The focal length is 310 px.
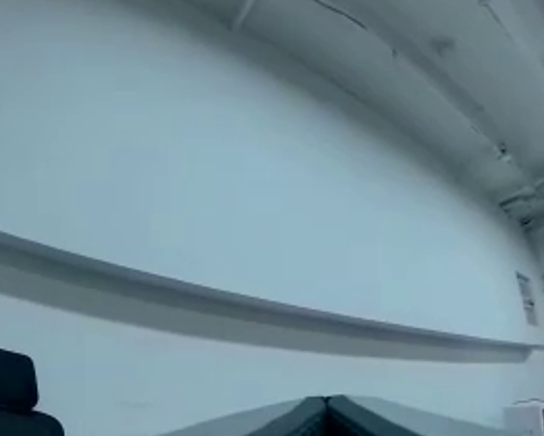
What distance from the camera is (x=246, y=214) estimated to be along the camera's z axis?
1.35 m

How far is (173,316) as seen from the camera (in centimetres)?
116.4

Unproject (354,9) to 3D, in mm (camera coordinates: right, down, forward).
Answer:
(513, -1430, 1889)

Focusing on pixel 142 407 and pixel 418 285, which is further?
pixel 418 285

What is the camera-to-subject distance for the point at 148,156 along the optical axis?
1.24 meters

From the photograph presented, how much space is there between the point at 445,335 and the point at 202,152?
178.2 cm

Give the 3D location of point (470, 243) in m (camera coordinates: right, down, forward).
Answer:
(1.674, 0.202, 2.328)

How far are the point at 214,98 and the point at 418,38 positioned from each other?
1.62m

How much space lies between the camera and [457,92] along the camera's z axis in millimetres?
2325

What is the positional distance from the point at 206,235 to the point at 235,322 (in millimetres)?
384

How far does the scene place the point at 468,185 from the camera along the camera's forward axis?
9.281 feet

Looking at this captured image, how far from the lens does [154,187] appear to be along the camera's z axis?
1.20 meters

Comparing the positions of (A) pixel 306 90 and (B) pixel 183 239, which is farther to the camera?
(A) pixel 306 90

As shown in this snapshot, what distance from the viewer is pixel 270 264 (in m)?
1.30

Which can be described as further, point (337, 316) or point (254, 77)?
point (254, 77)

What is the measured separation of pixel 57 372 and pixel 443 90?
9.294ft

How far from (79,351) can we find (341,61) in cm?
223.1

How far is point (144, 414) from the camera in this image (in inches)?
37.52

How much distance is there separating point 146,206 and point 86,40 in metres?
0.92

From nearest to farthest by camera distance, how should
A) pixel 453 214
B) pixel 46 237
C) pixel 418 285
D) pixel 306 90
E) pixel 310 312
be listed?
pixel 46 237, pixel 310 312, pixel 418 285, pixel 306 90, pixel 453 214

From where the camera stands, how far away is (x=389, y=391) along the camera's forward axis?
1.47 m

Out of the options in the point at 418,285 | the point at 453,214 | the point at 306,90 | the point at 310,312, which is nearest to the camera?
the point at 310,312

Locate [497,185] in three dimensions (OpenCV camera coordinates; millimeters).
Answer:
(2464, -402, 2935)
